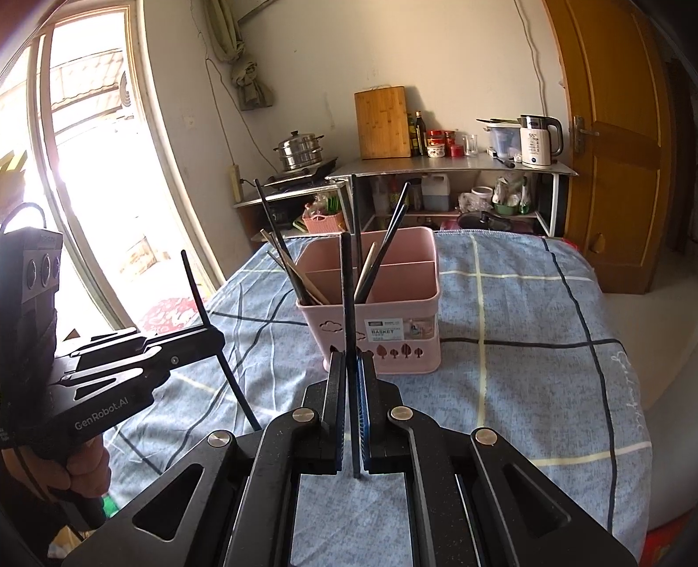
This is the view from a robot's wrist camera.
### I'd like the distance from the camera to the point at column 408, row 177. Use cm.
146.8

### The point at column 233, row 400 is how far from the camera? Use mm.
318

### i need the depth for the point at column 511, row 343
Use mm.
294

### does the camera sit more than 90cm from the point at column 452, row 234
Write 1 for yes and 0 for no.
0

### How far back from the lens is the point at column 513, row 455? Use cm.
5.3

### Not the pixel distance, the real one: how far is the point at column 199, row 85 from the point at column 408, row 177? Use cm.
139.8

